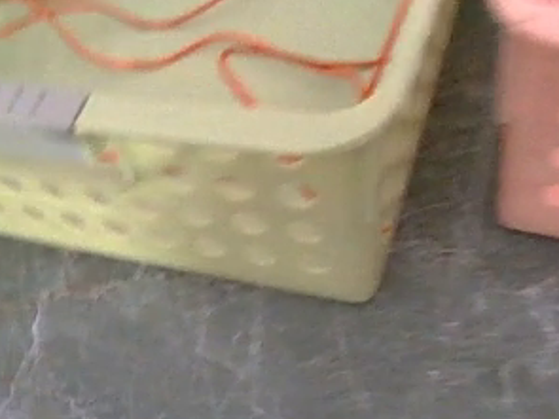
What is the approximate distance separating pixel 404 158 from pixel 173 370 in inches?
3.41

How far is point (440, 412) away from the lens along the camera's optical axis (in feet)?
0.622

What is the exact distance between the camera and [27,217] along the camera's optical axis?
8.80 inches

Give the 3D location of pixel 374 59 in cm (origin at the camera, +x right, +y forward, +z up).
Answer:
(3.2, 26.4, 5.2)

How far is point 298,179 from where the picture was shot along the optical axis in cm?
16.1

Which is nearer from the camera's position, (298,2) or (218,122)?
(218,122)

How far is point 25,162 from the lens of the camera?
191 mm

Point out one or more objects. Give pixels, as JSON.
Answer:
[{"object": "loose orange-red cable", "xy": [211, 42]}]

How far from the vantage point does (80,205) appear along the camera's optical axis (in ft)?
0.673

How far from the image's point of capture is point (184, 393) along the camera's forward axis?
202 mm

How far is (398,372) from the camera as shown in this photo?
198 millimetres

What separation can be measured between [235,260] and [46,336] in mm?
65

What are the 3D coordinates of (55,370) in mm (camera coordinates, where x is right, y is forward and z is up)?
(-66, 212, -48)

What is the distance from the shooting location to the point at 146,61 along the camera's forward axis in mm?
282

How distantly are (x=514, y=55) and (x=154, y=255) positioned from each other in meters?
0.115

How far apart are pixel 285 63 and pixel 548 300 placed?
12.3 cm

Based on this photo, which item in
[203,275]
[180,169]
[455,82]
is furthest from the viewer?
[455,82]

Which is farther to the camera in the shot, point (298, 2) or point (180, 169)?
point (298, 2)
